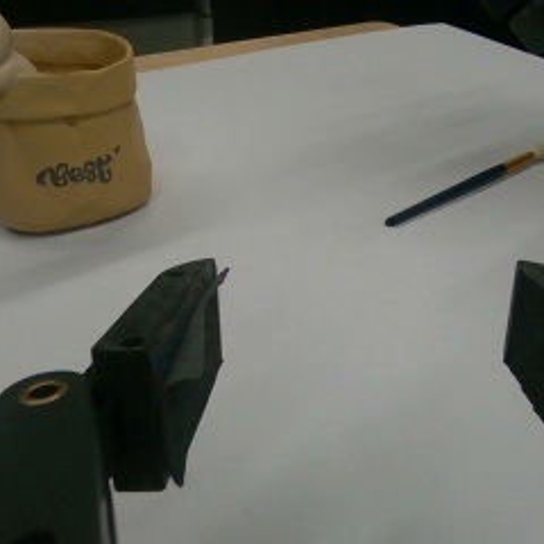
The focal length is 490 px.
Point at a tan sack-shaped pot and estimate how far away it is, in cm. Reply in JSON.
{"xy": [57, 146], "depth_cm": 21.9}
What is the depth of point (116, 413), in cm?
7.0
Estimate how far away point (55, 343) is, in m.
0.194
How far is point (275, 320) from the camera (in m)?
0.215
